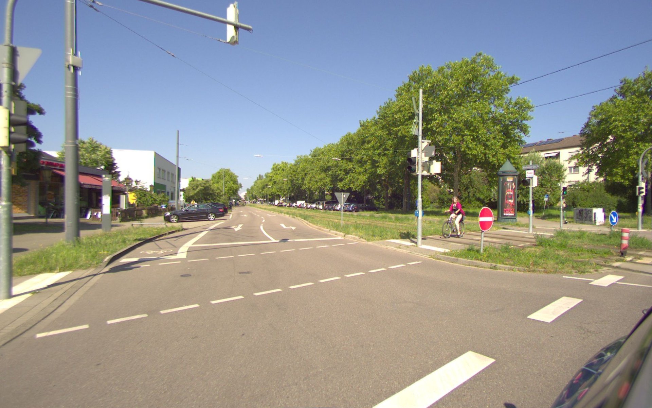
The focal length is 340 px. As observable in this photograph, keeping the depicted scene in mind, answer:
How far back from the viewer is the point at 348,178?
57.1m

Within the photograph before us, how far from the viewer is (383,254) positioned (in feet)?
30.8

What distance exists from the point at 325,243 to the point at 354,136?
48.3m

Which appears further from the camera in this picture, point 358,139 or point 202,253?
point 358,139

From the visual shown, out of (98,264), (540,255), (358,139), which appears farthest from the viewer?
(358,139)

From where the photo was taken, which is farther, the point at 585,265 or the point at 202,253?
the point at 202,253

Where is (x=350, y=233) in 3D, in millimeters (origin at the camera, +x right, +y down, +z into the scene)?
(1207, 1360, 14177)

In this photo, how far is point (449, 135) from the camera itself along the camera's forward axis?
31.5 meters

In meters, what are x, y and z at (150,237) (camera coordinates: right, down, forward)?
(-6.91, 1.44, 13.66)

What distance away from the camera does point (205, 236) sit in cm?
1477

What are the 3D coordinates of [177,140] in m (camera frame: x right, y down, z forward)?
(-20.21, -8.04, 47.08)

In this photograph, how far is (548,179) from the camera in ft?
157

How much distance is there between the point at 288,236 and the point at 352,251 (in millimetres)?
4989

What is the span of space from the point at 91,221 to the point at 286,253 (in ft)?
68.2

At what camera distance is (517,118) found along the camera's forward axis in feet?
104

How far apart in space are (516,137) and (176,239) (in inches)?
1334

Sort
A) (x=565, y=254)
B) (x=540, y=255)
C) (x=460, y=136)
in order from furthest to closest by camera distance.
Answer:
(x=460, y=136)
(x=565, y=254)
(x=540, y=255)

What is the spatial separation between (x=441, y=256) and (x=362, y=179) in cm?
4652

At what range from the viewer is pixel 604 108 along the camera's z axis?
100 ft

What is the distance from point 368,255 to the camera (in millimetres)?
9183

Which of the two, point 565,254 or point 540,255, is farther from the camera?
point 565,254

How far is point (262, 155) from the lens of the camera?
49.8m

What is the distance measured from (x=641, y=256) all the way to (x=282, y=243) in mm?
10693
